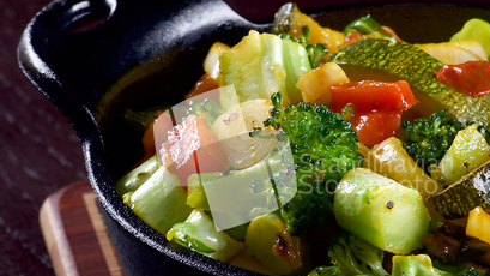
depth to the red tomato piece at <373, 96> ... 30.6 cm.
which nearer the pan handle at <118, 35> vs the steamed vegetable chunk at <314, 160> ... The steamed vegetable chunk.
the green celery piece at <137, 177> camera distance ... 31.8 cm.
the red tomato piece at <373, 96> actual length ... 2.4 cm.
